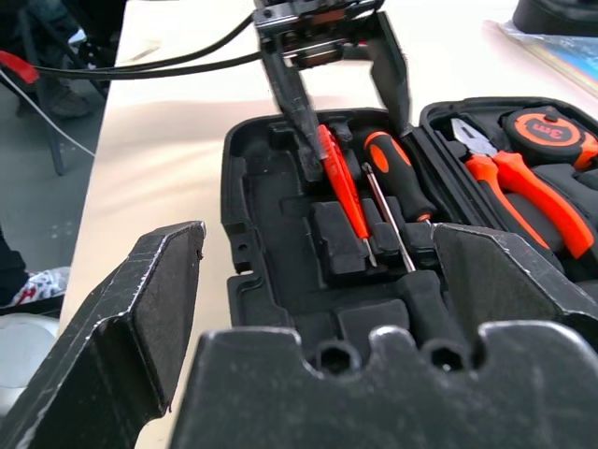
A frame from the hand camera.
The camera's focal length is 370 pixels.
farther from lens, pixel column 377, row 322 or pixel column 459, row 410: pixel column 377, row 322
pixel column 271, row 29 z distance from camera (centimetres): 21.1
pixel column 354, row 186 camera depth (centimetres): 24.2
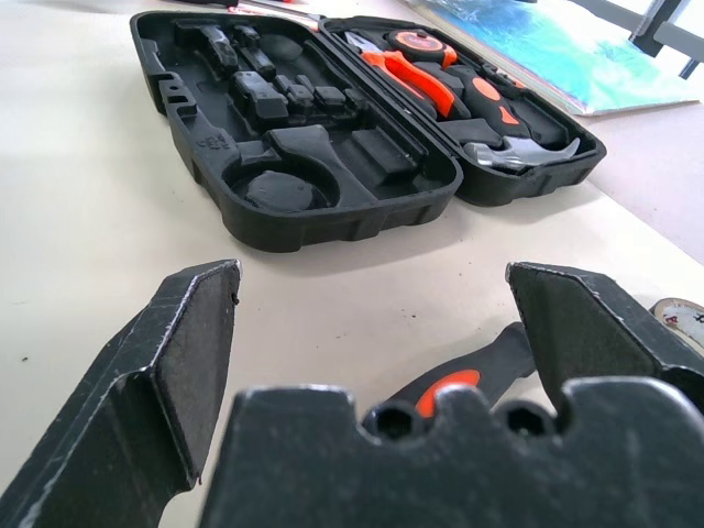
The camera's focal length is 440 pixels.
farther from lens, pixel column 436, row 157 or pixel column 611, row 106: pixel column 611, row 106
pixel column 592, row 255 z distance from camera (centimetres): 26.3
pixel column 454, row 59 camera depth (centimetres): 40.0
